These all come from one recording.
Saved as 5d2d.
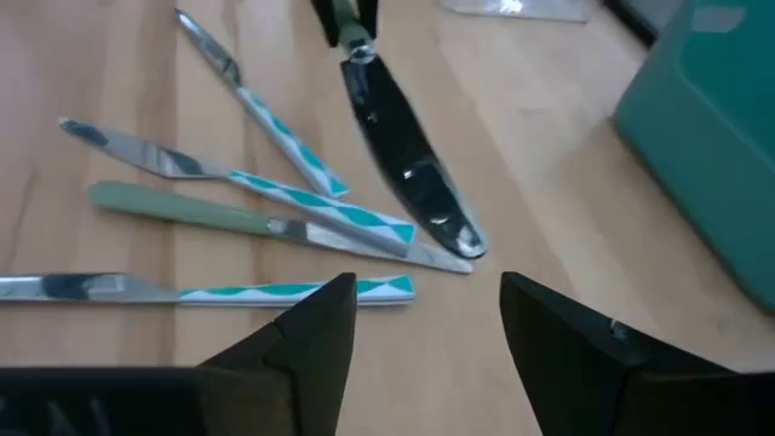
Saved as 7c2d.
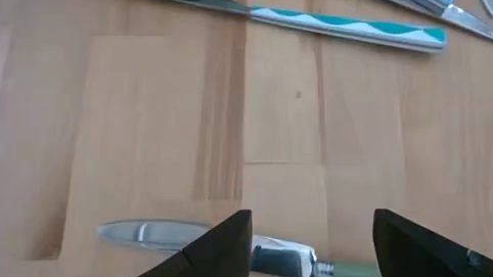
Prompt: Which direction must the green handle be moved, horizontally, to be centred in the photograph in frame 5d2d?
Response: Right.

